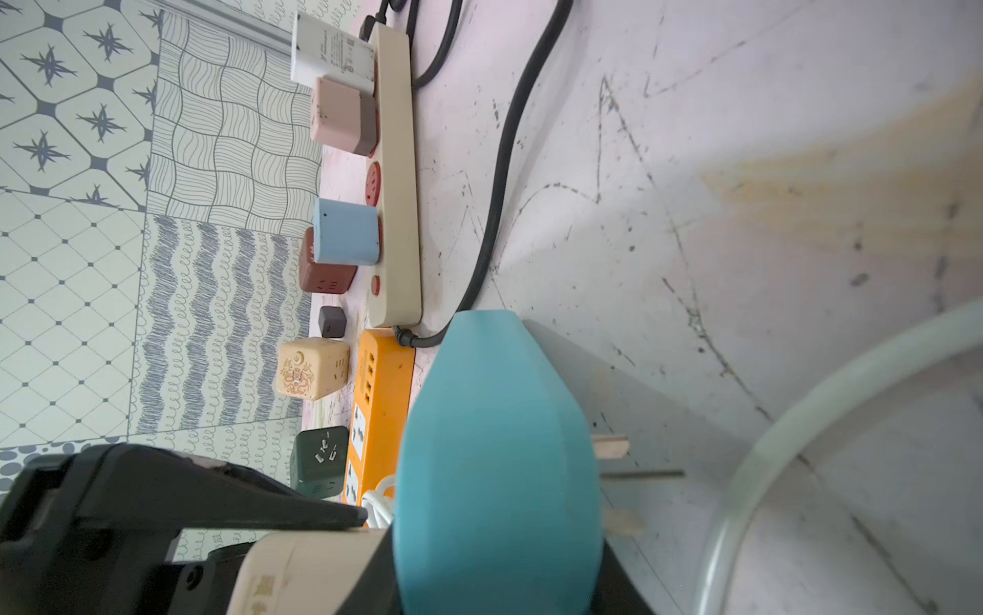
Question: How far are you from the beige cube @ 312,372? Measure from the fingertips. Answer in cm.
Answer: roughly 35.7 centimetres

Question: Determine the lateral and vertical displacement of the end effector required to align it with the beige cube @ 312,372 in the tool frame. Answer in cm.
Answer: left: 20.1 centimetres, down: 15.5 centimetres

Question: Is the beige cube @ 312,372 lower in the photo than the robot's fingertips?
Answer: no

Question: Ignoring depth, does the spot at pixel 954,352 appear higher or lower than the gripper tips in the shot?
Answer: higher

